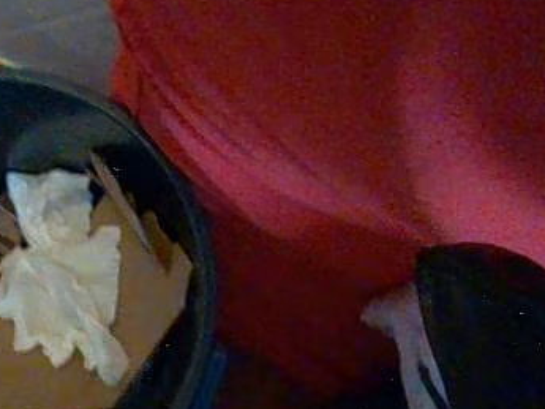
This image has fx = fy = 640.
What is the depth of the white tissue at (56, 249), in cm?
53.1
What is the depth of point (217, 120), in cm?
27.0
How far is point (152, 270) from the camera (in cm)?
46.0
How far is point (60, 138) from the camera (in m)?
0.485
